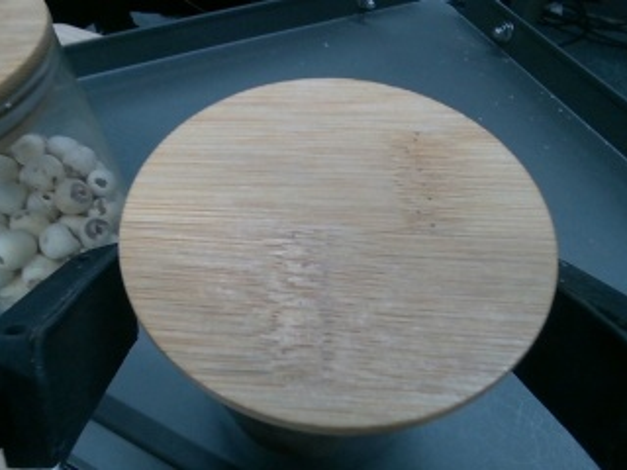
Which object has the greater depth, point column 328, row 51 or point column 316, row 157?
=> point column 328, row 51
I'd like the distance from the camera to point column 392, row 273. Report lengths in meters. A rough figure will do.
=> 0.06 metres
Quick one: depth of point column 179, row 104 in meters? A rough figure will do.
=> 0.21 metres
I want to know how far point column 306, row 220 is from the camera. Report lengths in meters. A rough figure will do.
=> 0.07 metres
